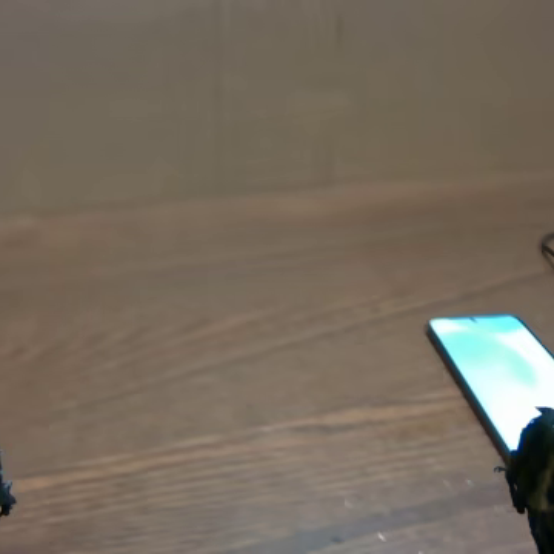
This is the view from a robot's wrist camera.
The left/right gap between the gripper fingers and the phone located at (511, 376) measures 0.179 m to the right.
Along the gripper's pointing direction, the phone located at (511, 376) lies ahead of the fingertips by 0.203 m.
